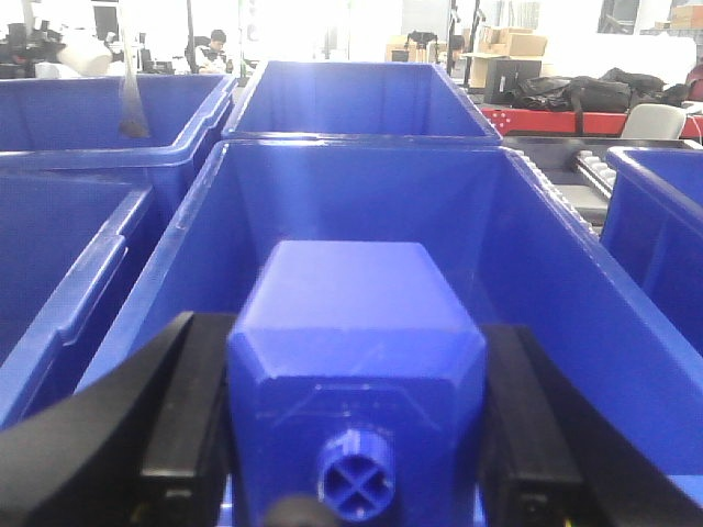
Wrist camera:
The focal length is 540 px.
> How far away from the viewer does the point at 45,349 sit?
About 0.32 metres
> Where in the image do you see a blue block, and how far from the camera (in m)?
352,318, 0.09 metres
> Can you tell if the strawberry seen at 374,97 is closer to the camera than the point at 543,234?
Strawberry not found
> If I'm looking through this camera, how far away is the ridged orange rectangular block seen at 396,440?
Not in this picture
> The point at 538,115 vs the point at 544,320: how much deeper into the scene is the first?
About 1.93 metres
